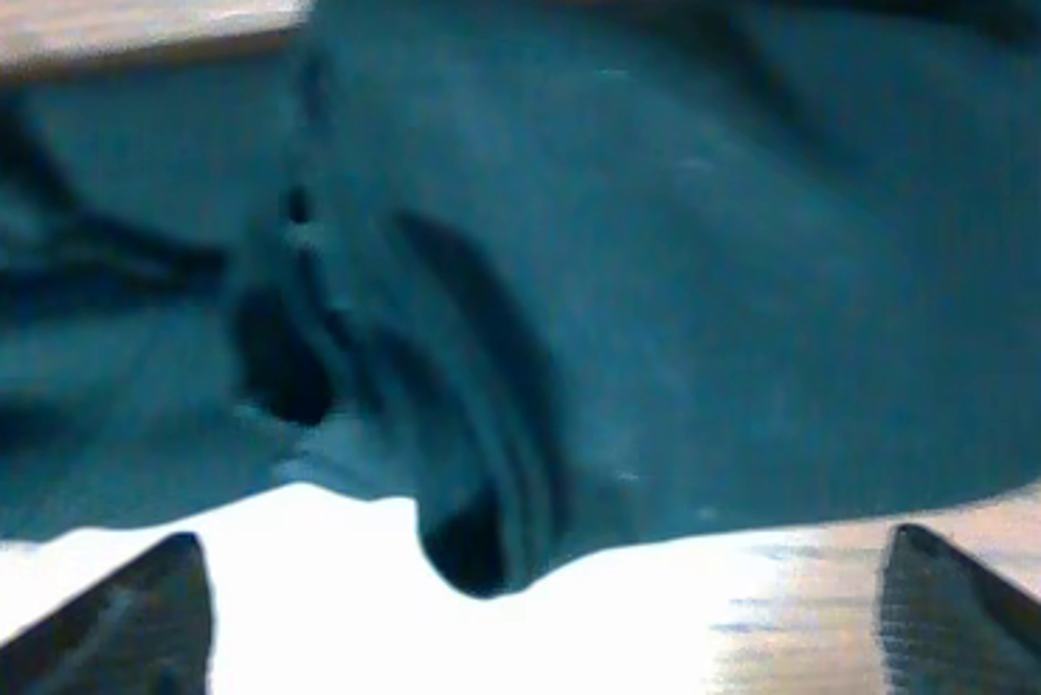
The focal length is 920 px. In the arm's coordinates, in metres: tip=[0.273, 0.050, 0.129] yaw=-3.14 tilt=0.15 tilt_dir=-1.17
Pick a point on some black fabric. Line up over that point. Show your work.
Black fabric: at (583, 271)
Going straight down, the gripper lands at: (571, 290)
Error right in the image ≈ 0.003 m
Error up in the image ≈ 0.004 m
Image right, in the arm's axes = (cos(yaw), sin(yaw)) = (cos(-3.14), sin(-3.14)) = (-1.000, -0.002)
Image up, in the arm's axes = (-sin(yaw), cos(yaw)) = (0.002, -1.000)
Move = error right × image right + error up × image up = 0.003 × (-1.000, -0.002) + 0.004 × (0.002, -1.000) = (-0.003, -0.004) m
Target = tip + move = (0.273, 0.050) + (-0.003, -0.004) = (0.270, 0.046) m
Distance to move = √((-0.003)² + (-0.004)²) = 0.005 m
Lined up before the move (within 0.02 m)? 0.005 < 0.02, so yes
